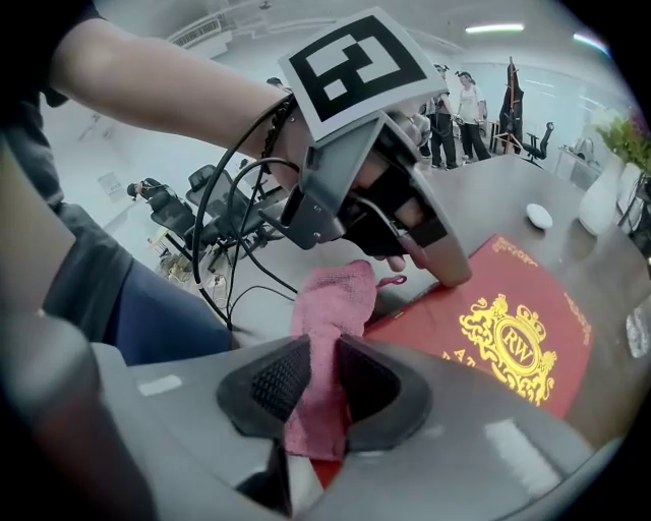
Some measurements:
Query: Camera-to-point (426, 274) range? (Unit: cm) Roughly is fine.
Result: 18
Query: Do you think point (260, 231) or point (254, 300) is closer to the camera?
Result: point (254, 300)
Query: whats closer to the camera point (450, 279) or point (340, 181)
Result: point (340, 181)
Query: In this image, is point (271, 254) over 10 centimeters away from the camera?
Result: yes
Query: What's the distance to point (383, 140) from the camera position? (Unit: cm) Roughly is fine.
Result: 6
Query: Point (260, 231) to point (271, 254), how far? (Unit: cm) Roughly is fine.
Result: 132
